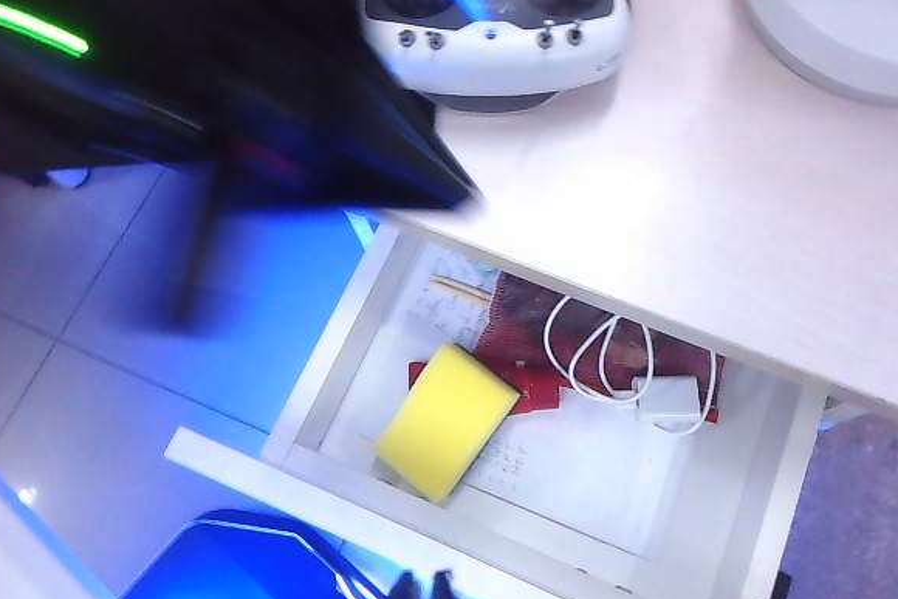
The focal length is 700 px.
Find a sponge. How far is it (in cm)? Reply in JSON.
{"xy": [445, 421], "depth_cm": 53.0}
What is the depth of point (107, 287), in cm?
124.5
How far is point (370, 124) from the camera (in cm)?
19.8
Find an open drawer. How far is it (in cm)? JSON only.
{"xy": [765, 472], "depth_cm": 51.9}
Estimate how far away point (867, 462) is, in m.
1.14
